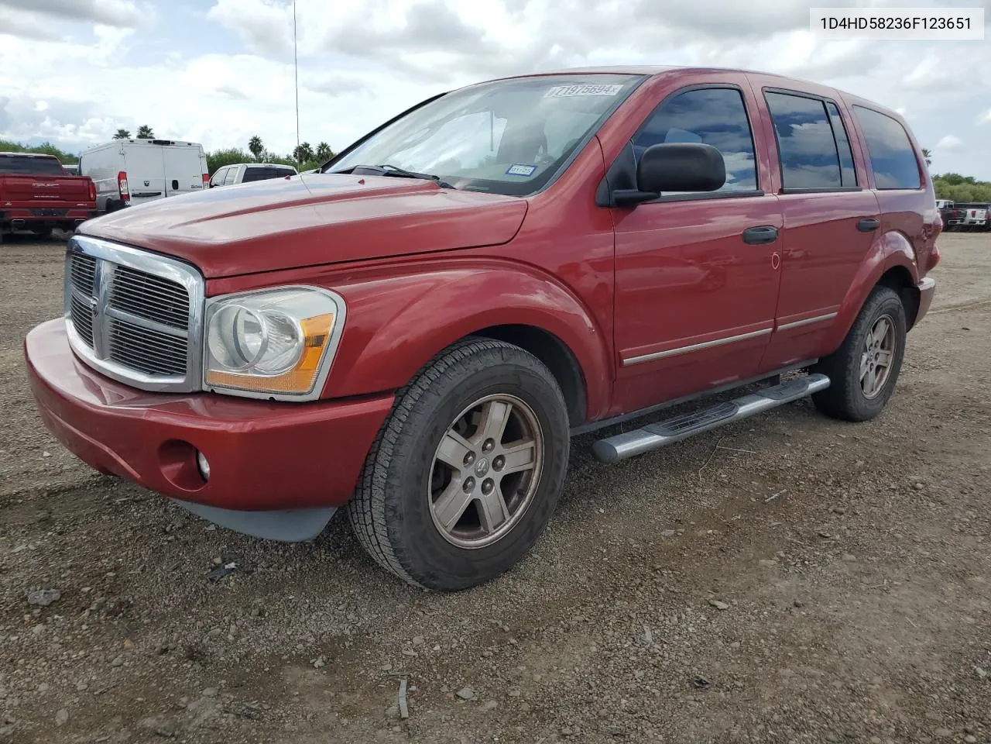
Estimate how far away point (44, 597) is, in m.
2.400
